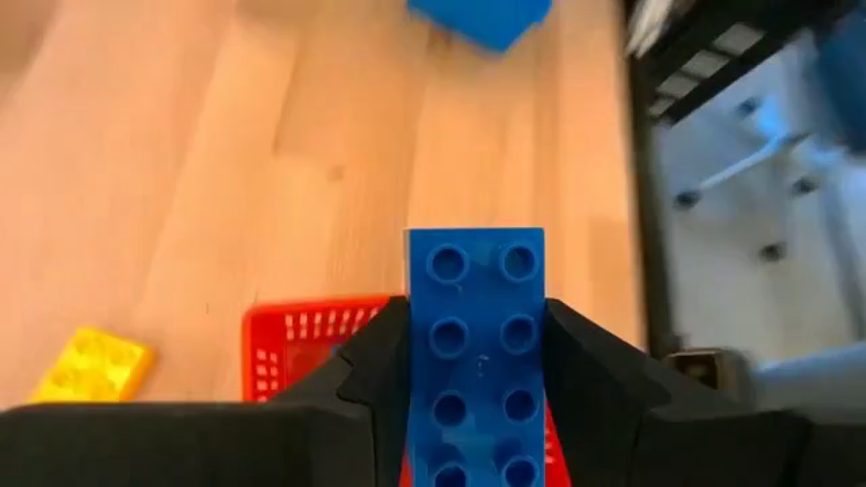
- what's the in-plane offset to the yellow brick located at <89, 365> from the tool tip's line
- left by 18.0 cm; down by 7.1 cm
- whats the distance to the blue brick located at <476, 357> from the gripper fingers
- about 1.2 cm
